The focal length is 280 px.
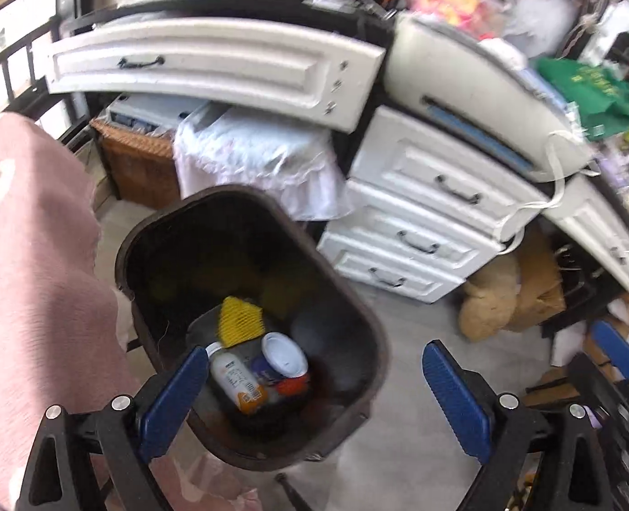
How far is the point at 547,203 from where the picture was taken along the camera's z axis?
1.419ft

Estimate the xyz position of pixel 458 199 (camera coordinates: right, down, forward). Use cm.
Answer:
(30.2, -12.0, 52.7)

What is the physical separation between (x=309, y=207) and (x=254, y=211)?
0.257 metres

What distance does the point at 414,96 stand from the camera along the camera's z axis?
0.371 meters

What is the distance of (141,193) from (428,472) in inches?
52.28

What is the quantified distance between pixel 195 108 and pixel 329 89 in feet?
1.354

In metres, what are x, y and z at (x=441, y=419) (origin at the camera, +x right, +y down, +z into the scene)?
(0.416, 0.532, 0.729)

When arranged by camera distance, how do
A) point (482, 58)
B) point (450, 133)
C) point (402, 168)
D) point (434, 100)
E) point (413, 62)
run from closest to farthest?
point (482, 58), point (413, 62), point (434, 100), point (450, 133), point (402, 168)

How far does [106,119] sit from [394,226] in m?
0.846

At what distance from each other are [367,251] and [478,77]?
0.501 meters

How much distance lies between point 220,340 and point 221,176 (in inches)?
13.21

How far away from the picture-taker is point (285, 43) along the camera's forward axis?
29.9 cm

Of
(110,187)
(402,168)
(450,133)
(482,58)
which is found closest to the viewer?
(482,58)

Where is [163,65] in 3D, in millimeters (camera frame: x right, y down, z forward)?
(-252, -322, 337)

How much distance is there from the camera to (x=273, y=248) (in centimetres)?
36.0

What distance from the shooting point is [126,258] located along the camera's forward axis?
250 millimetres

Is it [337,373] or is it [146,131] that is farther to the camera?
[146,131]

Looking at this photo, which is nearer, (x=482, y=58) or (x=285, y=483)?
(x=482, y=58)

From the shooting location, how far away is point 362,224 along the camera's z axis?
640 millimetres

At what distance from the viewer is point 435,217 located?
1.863 ft

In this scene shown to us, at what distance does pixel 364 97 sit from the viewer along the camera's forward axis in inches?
13.89

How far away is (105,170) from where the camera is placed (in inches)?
28.37
